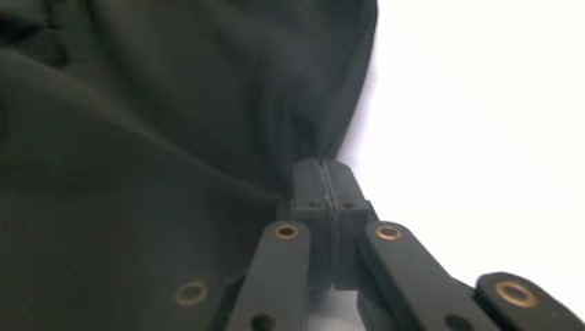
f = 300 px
**How far does the spot at (203, 146) lie from the point of view of this shot?**
Depth: 14.7 centimeters.

**How far does the spot at (232, 95) lie from the point of view of this shot?**
Depth: 15.5 centimeters.

**How far does the spot at (94, 80) lie from the point of view of this shot?**
Depth: 15.8 centimeters.

**How far does the spot at (178, 142) lie from the point of view of this shot?**
Depth: 14.9 centimeters.

**How far does the spot at (271, 144) lie from the point of view of this shot?**
Depth: 14.4 centimeters.

**How far does the spot at (94, 175) lie from the point of view of this shot?**
Depth: 13.3 centimeters.

